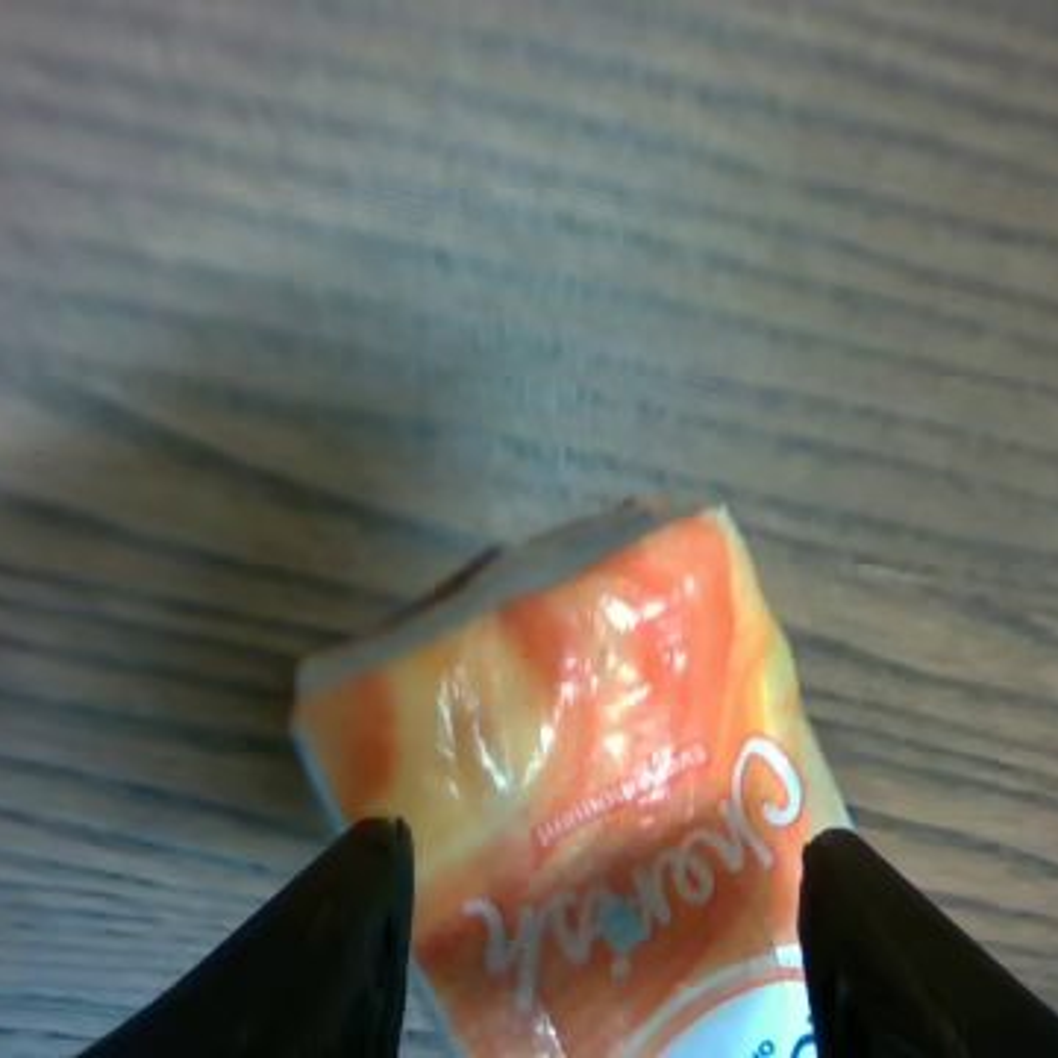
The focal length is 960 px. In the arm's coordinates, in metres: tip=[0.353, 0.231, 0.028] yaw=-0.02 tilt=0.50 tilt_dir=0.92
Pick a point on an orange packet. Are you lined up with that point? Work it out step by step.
Orange packet: pixel (633, 886)
Where the gripper would land: (581, 837)
Error right in the image ≈ 0.006 m
Error up in the image ≈ -0.005 m
Image right, in the arm's axes = (cos(yaw), sin(yaw)) = (cos(-0.02), sin(-0.02)) = (1.000, -0.020)
Image up, in the arm's axes = (-sin(yaw), cos(yaw)) = (0.020, 1.000)
Move = error right * image right + error up * image up = 0.006 * (1.000, -0.020) + (-0.005) * (0.020, 1.000) = (0.006, -0.005) m
New position = tip + move = (0.353, 0.231) + (0.006, -0.005) = (0.359, 0.226) m
Length of the move = sqrt(0.006^2 + (-0.005)^2) = 0.008 m
Lined up (within 0.02 m)? 0.008 < 0.02, so yes
